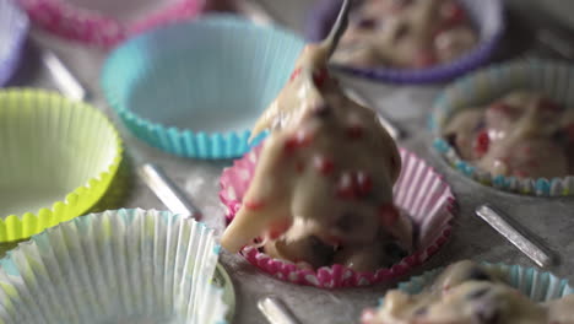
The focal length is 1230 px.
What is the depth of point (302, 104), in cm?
32.1
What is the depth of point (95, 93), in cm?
41.8
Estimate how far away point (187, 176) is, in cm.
37.9
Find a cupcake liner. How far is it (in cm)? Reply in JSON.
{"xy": [406, 196], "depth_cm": 37.0}
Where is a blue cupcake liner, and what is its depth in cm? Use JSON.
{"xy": [199, 84], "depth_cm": 43.8}
